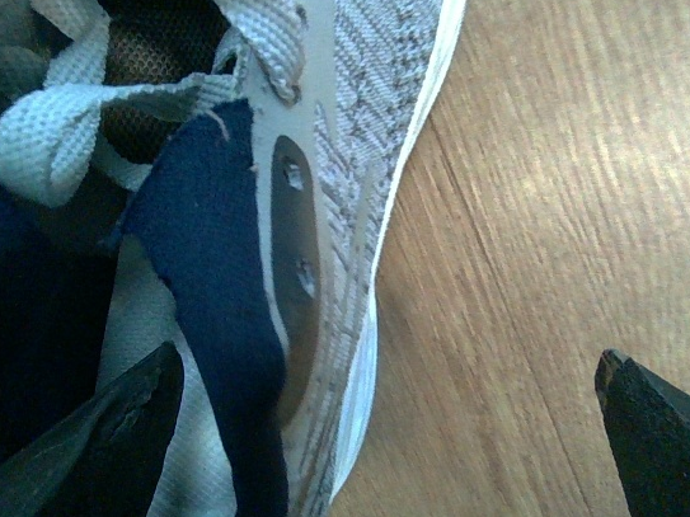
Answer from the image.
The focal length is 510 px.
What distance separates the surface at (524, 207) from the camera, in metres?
About 0.167 m.
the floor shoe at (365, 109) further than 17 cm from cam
Nope.
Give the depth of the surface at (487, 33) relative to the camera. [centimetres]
About 15.5 cm.
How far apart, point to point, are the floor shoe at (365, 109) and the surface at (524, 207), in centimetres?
About 7.6 cm.
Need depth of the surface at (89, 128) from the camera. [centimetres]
About 7.7 cm.
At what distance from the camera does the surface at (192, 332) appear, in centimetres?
About 7.6 cm.
